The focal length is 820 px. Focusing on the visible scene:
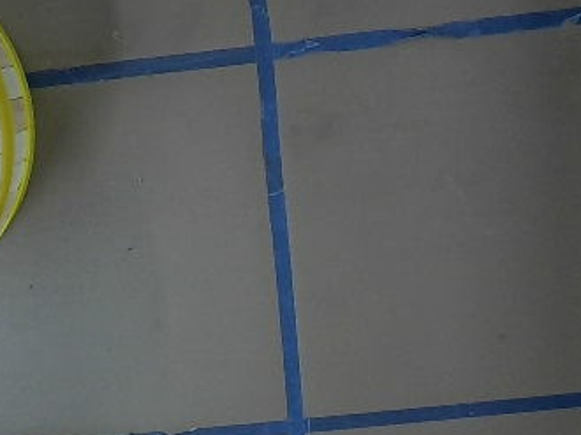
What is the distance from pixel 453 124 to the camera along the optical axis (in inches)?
19.55

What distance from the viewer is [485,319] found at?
0.525 metres

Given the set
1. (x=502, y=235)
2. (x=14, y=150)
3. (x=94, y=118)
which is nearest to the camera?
(x=14, y=150)

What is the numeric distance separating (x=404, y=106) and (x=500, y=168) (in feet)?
0.228

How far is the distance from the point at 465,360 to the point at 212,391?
161mm

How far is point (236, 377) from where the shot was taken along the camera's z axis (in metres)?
0.521

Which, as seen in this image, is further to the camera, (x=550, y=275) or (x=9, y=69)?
(x=550, y=275)

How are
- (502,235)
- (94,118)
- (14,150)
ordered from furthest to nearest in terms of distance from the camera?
1. (502,235)
2. (94,118)
3. (14,150)

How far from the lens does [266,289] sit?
510 millimetres

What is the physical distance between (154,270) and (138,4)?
160 millimetres

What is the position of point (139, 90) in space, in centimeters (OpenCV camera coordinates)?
(-8.9, -7.5, 47.9)

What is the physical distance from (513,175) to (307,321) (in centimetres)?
15.2

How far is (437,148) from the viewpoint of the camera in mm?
499

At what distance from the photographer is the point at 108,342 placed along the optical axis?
1.671 ft

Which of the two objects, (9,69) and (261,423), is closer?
(9,69)

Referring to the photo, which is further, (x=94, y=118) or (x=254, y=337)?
(x=254, y=337)

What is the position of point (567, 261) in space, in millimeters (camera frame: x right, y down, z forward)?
(168, 27, 521)

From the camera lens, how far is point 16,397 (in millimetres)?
512

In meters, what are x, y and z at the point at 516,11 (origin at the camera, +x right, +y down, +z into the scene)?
(0.128, -0.118, 0.485)

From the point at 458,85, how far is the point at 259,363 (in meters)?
0.208

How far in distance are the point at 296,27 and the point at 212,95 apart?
0.063 m

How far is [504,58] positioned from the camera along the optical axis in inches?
19.31

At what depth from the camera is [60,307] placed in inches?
19.76
